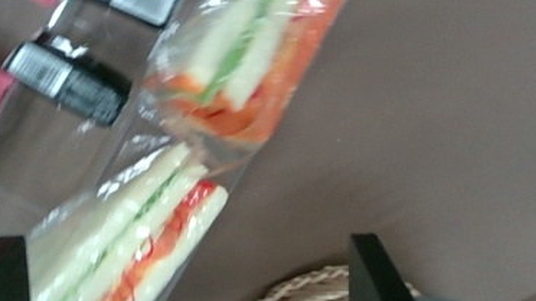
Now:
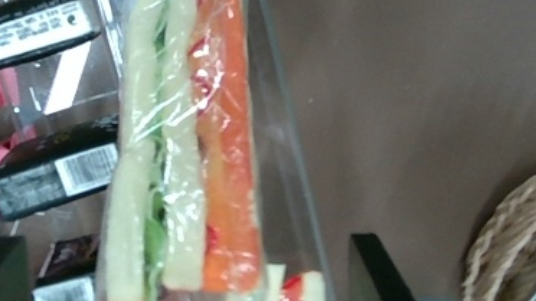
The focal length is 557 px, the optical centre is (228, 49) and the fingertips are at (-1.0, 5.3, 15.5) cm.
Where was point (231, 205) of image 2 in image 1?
[279, 86]
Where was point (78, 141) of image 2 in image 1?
out of view
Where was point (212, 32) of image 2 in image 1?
out of view
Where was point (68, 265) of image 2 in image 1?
[56, 50]
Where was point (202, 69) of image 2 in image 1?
out of view
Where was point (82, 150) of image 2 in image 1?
out of view
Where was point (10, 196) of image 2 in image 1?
out of view
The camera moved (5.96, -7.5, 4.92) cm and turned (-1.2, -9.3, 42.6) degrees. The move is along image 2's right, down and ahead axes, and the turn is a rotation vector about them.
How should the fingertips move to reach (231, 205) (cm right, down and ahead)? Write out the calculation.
Same point in image 1: (279, 86)
Lens distortion: small
With the camera's turn undone = (279, 86) rotated by (1.2, 9.3, -42.6) degrees = (372, -2)
Parallax in y = -2 − 205 = -207 px
Pixels from centre = -2 − 49 = -51 px
Depth = (focal length × move down − pixels from centre × move ahead) / parallax = (557 × (-7.5) − (-51) × 4.92) / (-207) = (-4177.5 − (-250.92)) / (-207) = -3926.58 / (-207) = 19.0 cm
Right of the camera = (x − centre x) × depth / focal length = (231 − 228) × 19.0 / 557 = 0.1 cm
Down from the camera = (y − centre y) × depth / focal length = (205 − 49) × 19.0 / 557 = 5.3 cm
From the fingertips = (right, down, depth) − fingertips = (0.1, 5.3, 19.0) − (-1.0, 5.3, 15.5) = (1.1, 0.0, 3.5) cm
Would closing now pinch that exact spot? no
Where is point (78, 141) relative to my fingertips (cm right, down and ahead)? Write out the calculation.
Same point in image 1: out of view, so can't triangulate
Depth by eye ≈ 28.8 cm
Right of the camera = (x − centre x) × depth / focal length = (78 − 228) × 28.8 / 557 = -7.8 cm
Down from the camera = (y − centre y) × depth / focal length = (141 − 49) × 28.8 / 557 = 4.8 cm
From the fingertips = (right, down, depth) − fingertips = (-7.8, 4.8, 28.8) − (-1.0, 5.3, 15.5) = (-6.8, -0.5, 13.3) cm
Would closing now pinch that exact spot? no
